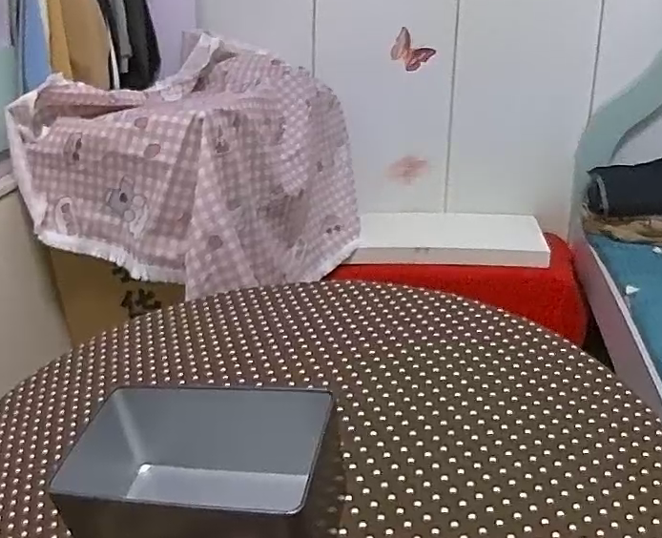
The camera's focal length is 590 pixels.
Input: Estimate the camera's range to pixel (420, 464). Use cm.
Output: approximately 35.8 centimetres
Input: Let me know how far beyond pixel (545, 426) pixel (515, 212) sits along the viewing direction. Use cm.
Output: approximately 139.0 centimetres
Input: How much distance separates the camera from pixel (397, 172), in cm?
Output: approximately 178.1 centimetres
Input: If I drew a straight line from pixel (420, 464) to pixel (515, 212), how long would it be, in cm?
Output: approximately 152.7 centimetres
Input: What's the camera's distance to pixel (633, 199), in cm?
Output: approximately 139.9 centimetres
